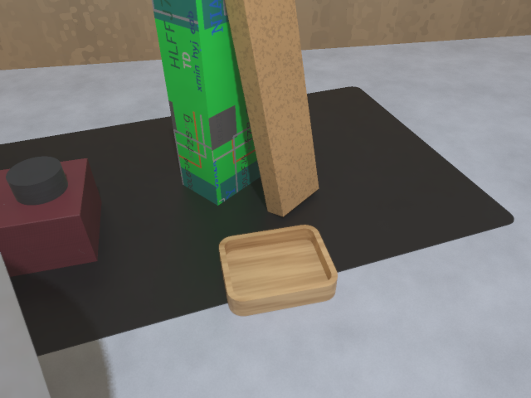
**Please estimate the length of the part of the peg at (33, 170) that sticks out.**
~17 millimeters

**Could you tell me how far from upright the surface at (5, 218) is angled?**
~90°

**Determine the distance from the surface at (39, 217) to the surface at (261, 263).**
~156 millimeters

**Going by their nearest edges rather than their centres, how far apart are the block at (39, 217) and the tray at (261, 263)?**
~93 millimeters

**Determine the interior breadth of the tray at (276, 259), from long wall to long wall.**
~53 millimeters

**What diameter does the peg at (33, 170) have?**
~36 millimeters

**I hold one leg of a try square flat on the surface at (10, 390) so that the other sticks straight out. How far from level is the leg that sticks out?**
~7°

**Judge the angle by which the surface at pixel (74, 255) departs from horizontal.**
~90°

